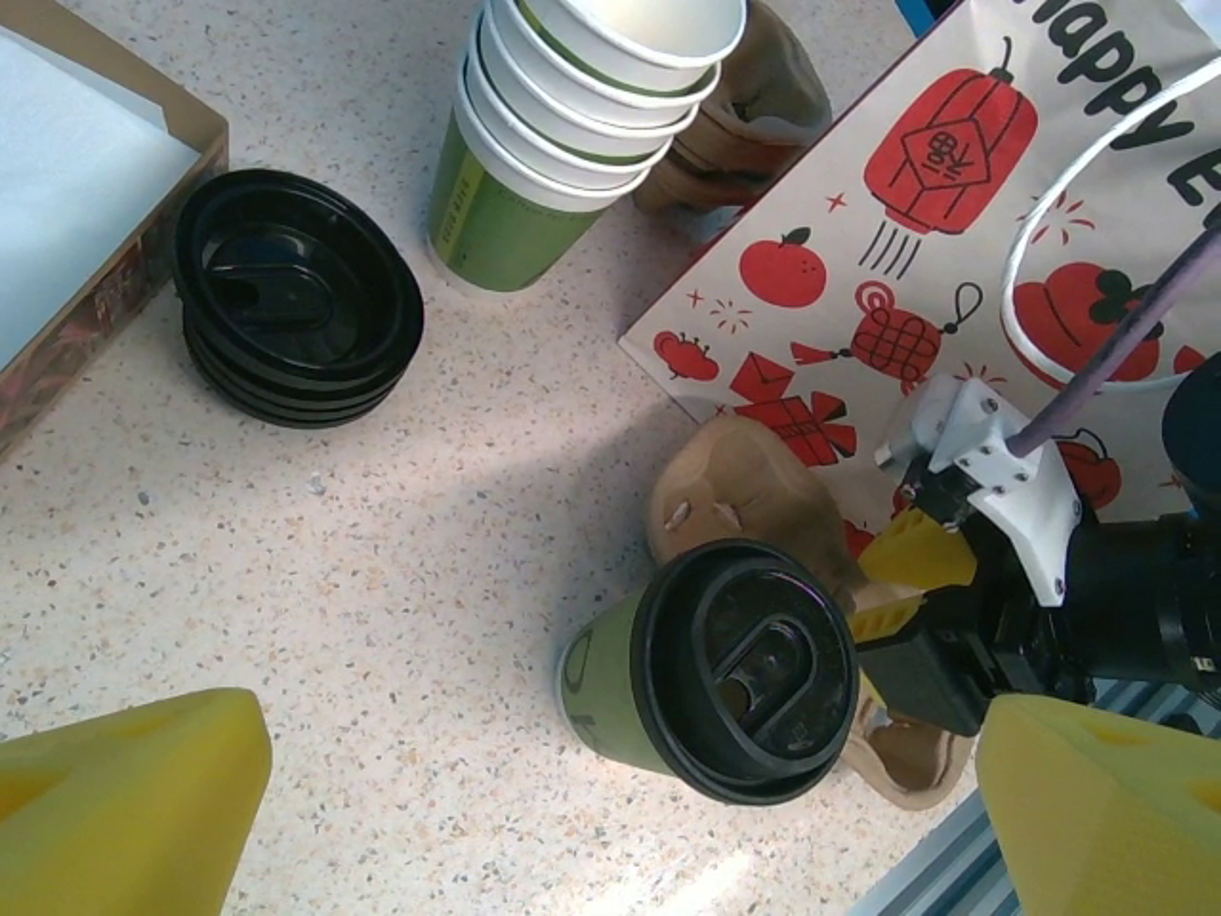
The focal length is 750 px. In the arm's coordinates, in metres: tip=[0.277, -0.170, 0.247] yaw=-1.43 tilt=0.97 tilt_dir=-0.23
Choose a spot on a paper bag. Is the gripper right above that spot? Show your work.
Paper bag: at (853, 287)
Going straight down, the gripper lands at: (342, 760)
Gap right in the picture ≈ 0.163 m
Gap up in the picture ≈ 0.186 m
Picture right, in the arm's axes = (cos(yaw), sin(yaw)) = (cos(-1.43), sin(-1.43)) = (0.140, -0.990)
Picture up, in the arm's axes = (-sin(yaw), cos(yaw)) = (0.990, 0.140)
Move = gap right × picture right + gap up × picture up = 0.163 × (0.140, -0.990) + 0.186 × (0.990, 0.140) = (0.207, -0.135) m
New position = tip + move = (0.277, -0.170) + (0.207, -0.135) = (0.484, -0.305) m
Length of the move = √(0.207² + (-0.135)²) = 0.247 m
Lined up (within 0.02 m)? 0.247 ≥ 0.02, so no
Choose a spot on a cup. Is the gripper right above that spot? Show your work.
Cup: at (718, 682)
Going straight down, the gripper lands at: (342, 760)
Gap right in the picture ≈ 0.095 m
Gap up in the picture ≈ 0.023 m
Picture right, in the arm's axes = (cos(yaw), sin(yaw)) = (cos(-1.43), sin(-1.43)) = (0.140, -0.990)
Picture up, in the arm's axes = (-sin(yaw), cos(yaw)) = (0.990, 0.140)
Move = gap right × picture right + gap up × picture up = 0.095 × (0.140, -0.990) + 0.023 × (0.990, 0.140) = (0.036, -0.091) m
New position = tip + move = (0.277, -0.170) + (0.036, -0.091) = (0.313, -0.261) m
Length of the move = √(0.036² + (-0.091)²) = 0.098 m
Lined up (within 0.02 m)? 0.098 ≥ 0.02, so no
